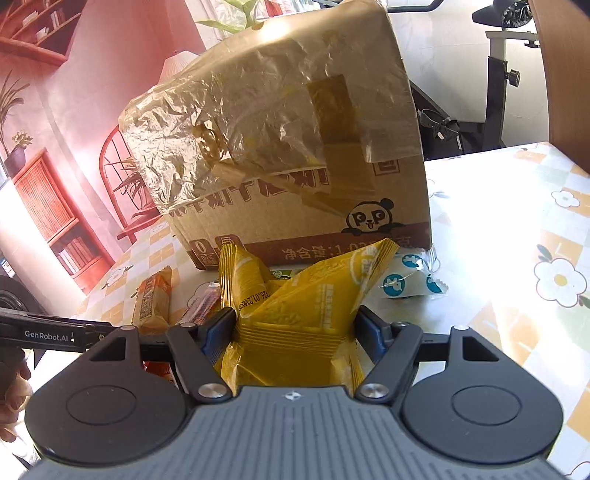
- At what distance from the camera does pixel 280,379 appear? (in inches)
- 4 in
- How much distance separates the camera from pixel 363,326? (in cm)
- 11 cm
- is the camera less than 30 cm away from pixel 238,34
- yes
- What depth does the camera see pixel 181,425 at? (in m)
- 0.04 m
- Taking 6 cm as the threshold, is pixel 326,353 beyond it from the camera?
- yes
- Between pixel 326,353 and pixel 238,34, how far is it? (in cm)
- 21 cm
